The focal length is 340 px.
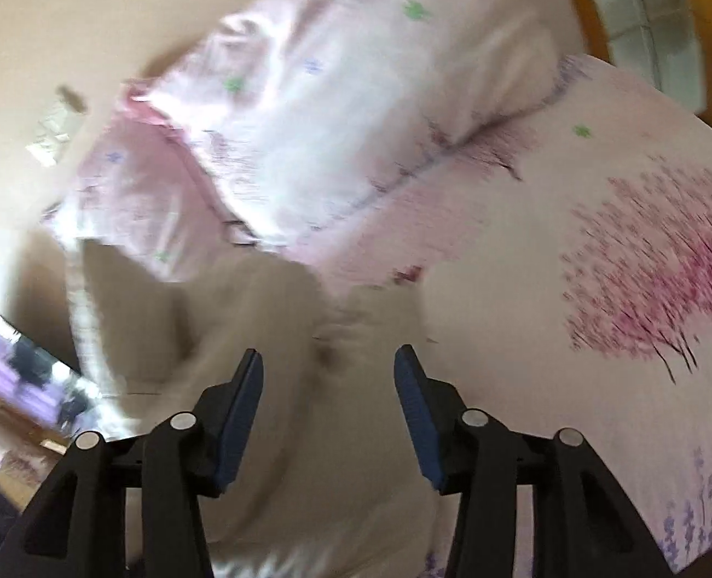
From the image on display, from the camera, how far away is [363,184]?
424 mm

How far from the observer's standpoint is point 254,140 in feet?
1.30

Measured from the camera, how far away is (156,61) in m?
0.39

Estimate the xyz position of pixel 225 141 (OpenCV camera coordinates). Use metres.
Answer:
(-0.178, -0.204, 0.411)

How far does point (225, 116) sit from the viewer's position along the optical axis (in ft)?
1.24

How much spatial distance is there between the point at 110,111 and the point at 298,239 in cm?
43.9

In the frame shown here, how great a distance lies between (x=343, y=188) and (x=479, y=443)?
0.40m

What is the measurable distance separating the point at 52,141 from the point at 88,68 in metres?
0.19

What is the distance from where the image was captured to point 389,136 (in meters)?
0.36

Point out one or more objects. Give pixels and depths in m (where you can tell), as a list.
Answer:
- bed (603, 187): 0.250 m
- jacket (275, 433)

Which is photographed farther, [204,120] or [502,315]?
[204,120]

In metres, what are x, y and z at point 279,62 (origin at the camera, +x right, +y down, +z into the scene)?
(-0.081, -0.256, 0.312)

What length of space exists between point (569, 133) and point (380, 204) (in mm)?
263

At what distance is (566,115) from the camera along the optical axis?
1.033 ft

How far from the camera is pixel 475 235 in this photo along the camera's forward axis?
1.049ft

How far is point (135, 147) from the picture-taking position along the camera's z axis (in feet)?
1.43

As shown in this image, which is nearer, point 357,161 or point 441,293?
point 441,293

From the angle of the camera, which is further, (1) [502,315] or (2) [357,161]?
(2) [357,161]
